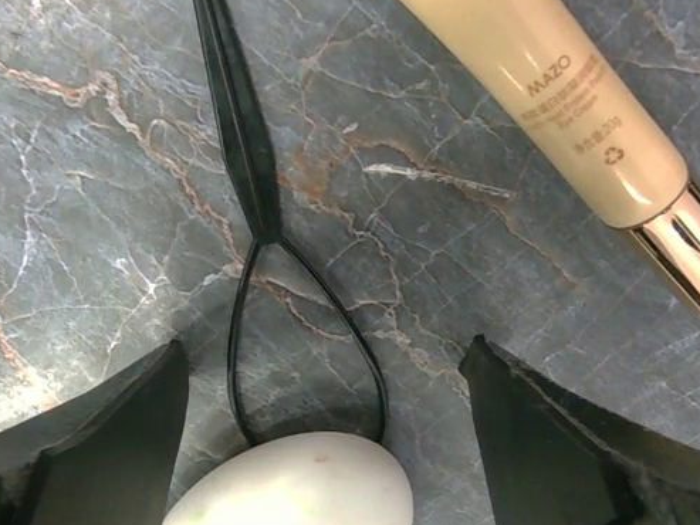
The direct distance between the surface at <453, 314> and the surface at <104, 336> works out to 3.4 inches.
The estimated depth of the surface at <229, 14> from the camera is 4.7 inches.
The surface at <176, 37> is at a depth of 4.8 inches.
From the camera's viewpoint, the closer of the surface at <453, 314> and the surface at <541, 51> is the surface at <541, 51>.
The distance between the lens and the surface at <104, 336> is 5.8 inches.
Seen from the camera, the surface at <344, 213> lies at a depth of 5.4 inches.
